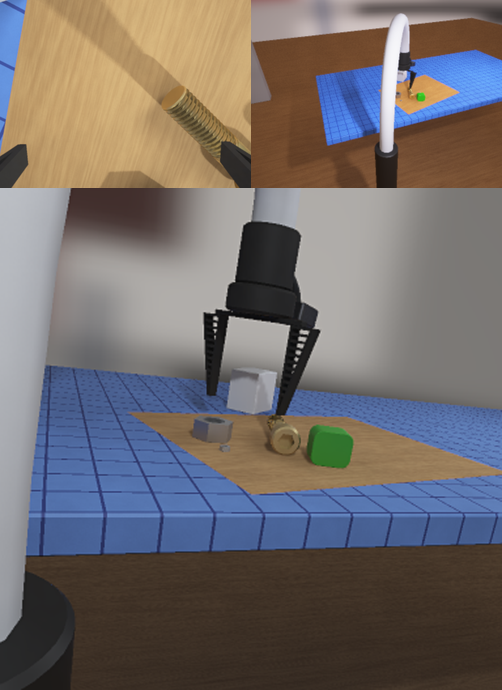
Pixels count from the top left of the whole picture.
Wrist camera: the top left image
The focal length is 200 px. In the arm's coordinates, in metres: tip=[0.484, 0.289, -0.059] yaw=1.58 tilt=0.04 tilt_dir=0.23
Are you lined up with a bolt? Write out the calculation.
Bolt: at (201, 124)
Where the gripper would land: (123, 126)
Error right in the picture ≈ 0.045 m
Error up in the picture ≈ 0.014 m
Picture right, in the arm's axes = (cos(yaw), sin(yaw)) = (cos(1.58), sin(1.58)) = (-0.009, 1.000)
Picture up, in the arm's axes = (-sin(yaw), cos(yaw)) = (-1.000, -0.009)
Move = error right × picture right + error up × picture up = 0.045 × (-0.009, 1.000) + 0.014 × (-1.000, -0.009) = (-0.014, 0.045) m
Goal = tip + move = (0.484, 0.289) + (-0.014, 0.045) = (0.470, 0.334) m
Distance to move = √((-0.014)² + 0.045²) = 0.047 m
Lined up (within 0.02 m)? 0.047 ≥ 0.02, so no
